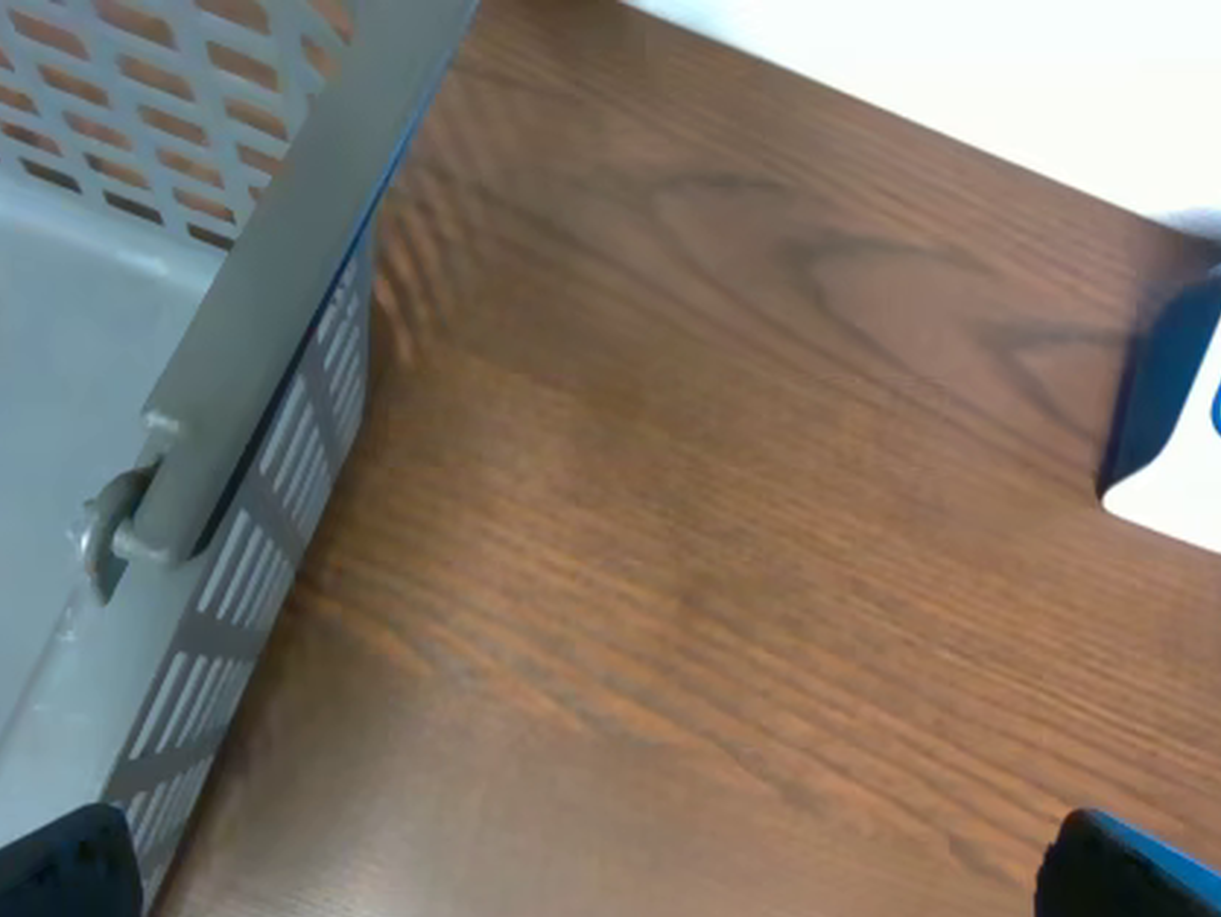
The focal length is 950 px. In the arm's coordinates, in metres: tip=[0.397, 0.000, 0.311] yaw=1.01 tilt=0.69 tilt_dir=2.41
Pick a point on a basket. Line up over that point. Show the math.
Basket: at (7, 205)
Where the gripper would land: (471, 770)
Error right in the image ≈ -0.211 m
Error up in the image ≈ 0.236 m
Image right, in the arm's axes = (cos(yaw), sin(yaw)) = (cos(1.01), sin(1.01)) = (0.532, 0.847)
Image up, in the arm's axes = (-sin(yaw), cos(yaw)) = (-0.847, 0.532)
Move = error right × image right + error up × image up = -0.211 × (0.532, 0.847) + 0.236 × (-0.847, 0.532) = (-0.312, -0.053) m
New position = tip + move = (0.397, 0.000) + (-0.312, -0.053) = (0.085, -0.053) m
Distance to move = √((-0.312)² + (-0.053)²) = 0.316 m
Lined up before moving (within 0.02 m)? 0.316 ≥ 0.02, so no
